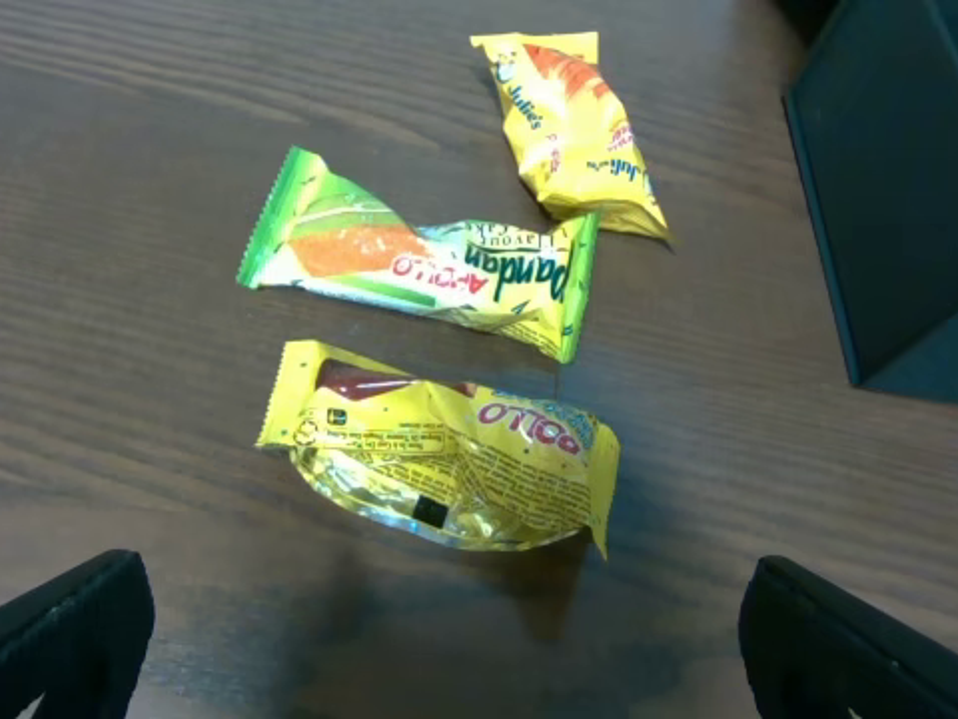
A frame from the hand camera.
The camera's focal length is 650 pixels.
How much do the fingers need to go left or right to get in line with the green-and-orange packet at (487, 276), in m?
right by 0.016 m
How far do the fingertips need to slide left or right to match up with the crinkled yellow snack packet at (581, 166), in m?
right by 0.055 m
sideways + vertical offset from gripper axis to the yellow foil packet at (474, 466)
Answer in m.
right by 0.010 m and down by 0.036 m
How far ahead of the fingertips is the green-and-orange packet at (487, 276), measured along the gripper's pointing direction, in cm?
about 14.3 cm
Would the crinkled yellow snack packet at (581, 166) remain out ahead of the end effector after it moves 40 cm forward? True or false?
false
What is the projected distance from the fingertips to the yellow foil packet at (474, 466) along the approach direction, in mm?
about 82 mm
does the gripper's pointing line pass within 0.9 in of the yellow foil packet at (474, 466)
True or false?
false
